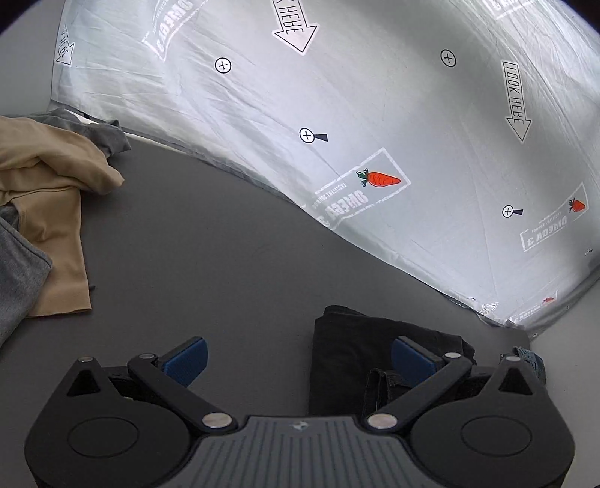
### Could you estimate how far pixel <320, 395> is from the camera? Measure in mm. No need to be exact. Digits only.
294

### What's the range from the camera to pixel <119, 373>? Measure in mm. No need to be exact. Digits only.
81

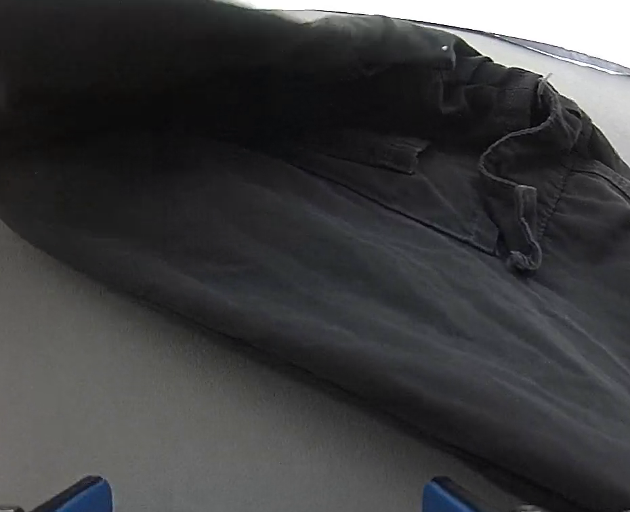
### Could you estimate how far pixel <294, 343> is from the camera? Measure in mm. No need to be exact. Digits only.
185

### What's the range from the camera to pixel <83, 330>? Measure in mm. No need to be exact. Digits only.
202

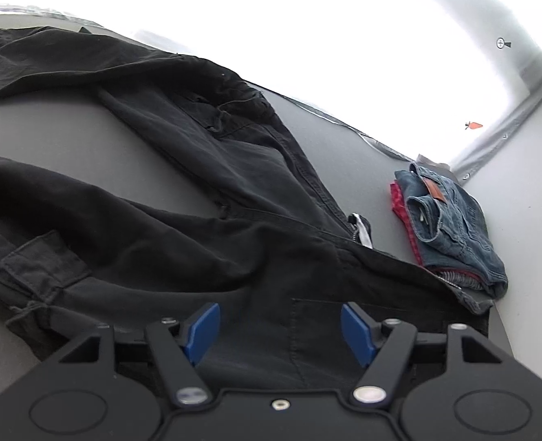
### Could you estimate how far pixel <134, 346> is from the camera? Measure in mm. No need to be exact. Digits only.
80

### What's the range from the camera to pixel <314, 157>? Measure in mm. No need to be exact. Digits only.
529

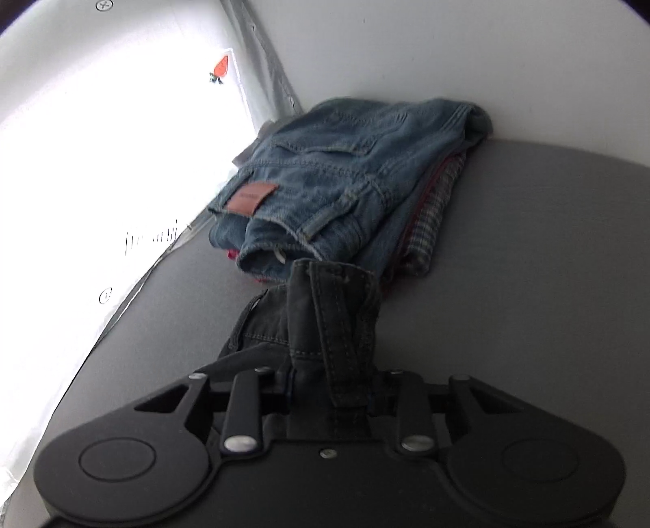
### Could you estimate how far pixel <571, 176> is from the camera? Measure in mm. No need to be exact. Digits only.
219

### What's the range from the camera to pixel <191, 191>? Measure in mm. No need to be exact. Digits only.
465

